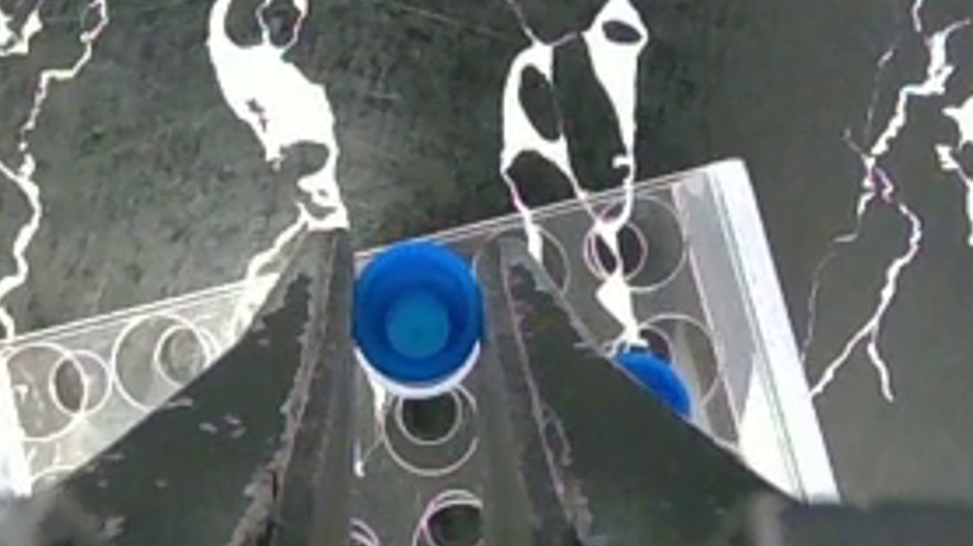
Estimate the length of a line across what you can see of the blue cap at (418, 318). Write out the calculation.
Actual span ~ 1.4 cm
Opposite edges: (418, 243), (418, 390)
Span in the image = 390 - 243 = 147 px
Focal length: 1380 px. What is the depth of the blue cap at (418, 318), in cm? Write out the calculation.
Distance from the camera = focal length * actual span / span in the image = 1380 * 1.4 / 147 = 13.1 cm
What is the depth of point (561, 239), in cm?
24.5
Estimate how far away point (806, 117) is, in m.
0.249
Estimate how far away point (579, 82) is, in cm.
25.0
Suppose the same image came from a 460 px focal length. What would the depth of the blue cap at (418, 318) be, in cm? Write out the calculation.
Distance from the camera = focal length * actual span / span in the image = 460 * 1.4 / 147 = 4.4 cm
